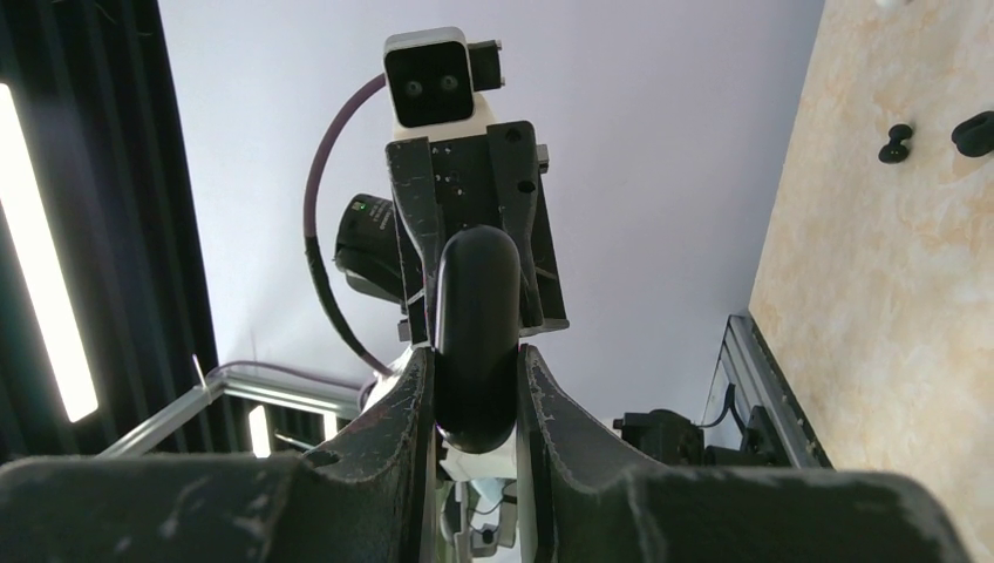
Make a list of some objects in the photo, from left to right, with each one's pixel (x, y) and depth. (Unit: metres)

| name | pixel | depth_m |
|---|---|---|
| white object | [21, 203] | 1.621 |
| small black plastic part | [485, 68] | 0.263 |
| black oval object | [891, 153] | 0.349 |
| small black plastic part | [893, 153] | 0.348 |
| black oval object | [903, 131] | 0.347 |

